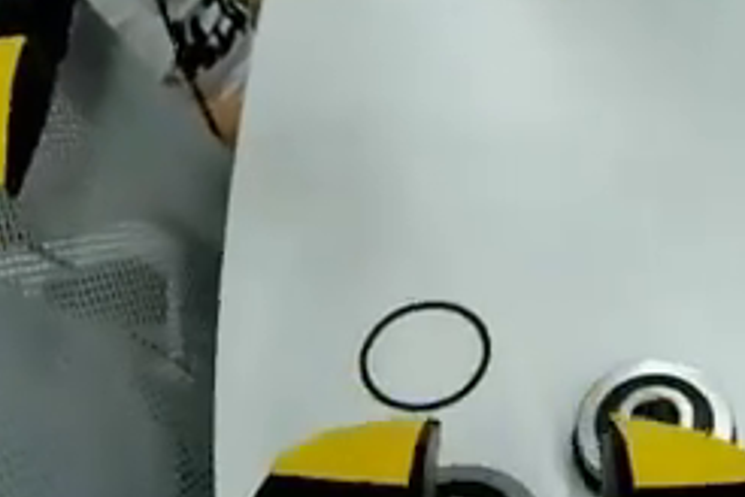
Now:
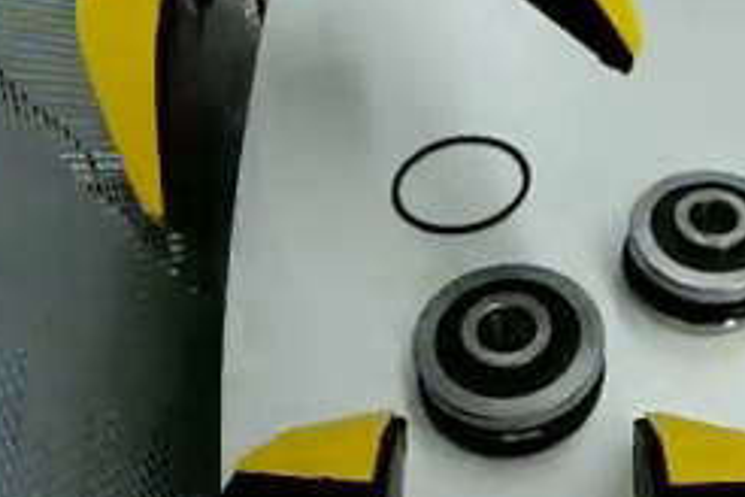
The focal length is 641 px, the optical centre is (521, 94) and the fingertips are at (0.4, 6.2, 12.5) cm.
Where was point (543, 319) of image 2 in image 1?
out of view
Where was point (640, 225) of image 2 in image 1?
[586, 416]
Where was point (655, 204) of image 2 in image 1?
[603, 393]
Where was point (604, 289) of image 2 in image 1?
[550, 473]
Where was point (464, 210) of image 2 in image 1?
[430, 387]
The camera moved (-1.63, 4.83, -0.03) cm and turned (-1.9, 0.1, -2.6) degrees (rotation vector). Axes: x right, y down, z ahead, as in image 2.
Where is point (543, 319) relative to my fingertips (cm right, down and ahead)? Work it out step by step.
In image 1: out of view, so can't triangulate
Estimated depth ≈ 13.2 cm
Right of the camera ≈ 0.5 cm
Down from the camera ≈ 4.8 cm
Offset = (right, down, depth) − fingertips = (0.5, 4.8, 13.2) − (0.4, 6.2, 12.5) = (0.1, -1.4, 0.7) cm
Between the fingers? maybe
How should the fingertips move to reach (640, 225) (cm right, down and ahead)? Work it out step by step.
In image 1: (586, 416)
Lens distortion: too large to triangulate
Estimated depth ≈ 15.4 cm
Right of the camera = (x − centre x) × depth / focal length = (640 − 521) × 15.4 / 641 = 2.9 cm
Down from the camera = (y − centre y) × depth / focal length = (225 − 94) × 15.4 / 641 = 3.1 cm
Offset = (right, down, depth) − fingertips = (2.9, 3.1, 15.4) − (0.4, 6.2, 12.5) = (2.5, -3.1, 2.9) cm
Between the fingers? no
